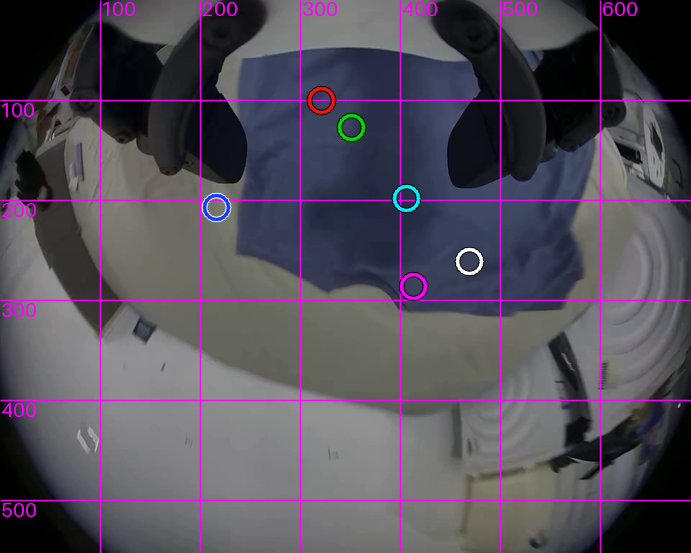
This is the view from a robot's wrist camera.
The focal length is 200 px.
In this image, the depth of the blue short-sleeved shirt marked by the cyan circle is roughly 0.22 m.
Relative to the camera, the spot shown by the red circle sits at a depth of 0.17 m.
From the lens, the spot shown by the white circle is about 0.26 m away.
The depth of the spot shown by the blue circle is 0.27 m.
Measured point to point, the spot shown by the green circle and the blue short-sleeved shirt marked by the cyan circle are 0.10 m apart.
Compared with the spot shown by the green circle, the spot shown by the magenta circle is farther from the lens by 0.12 m.
